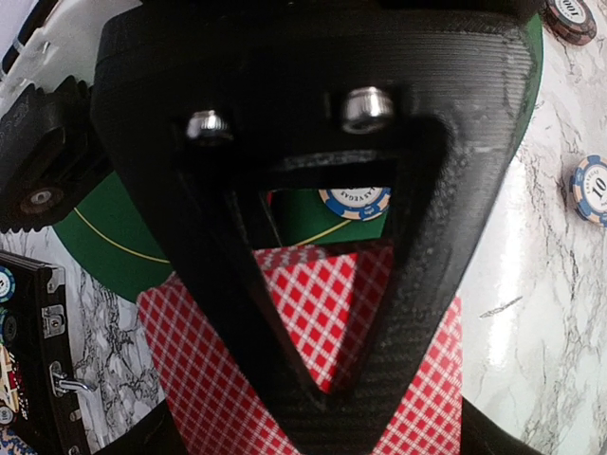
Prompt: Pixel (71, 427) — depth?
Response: 21.0 centimetres.

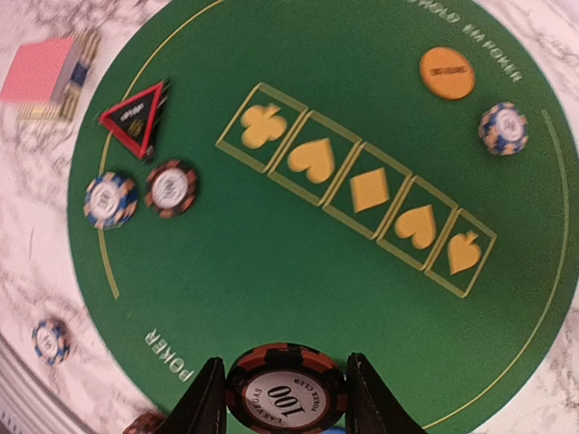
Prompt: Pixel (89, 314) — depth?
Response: 21.9 centimetres.

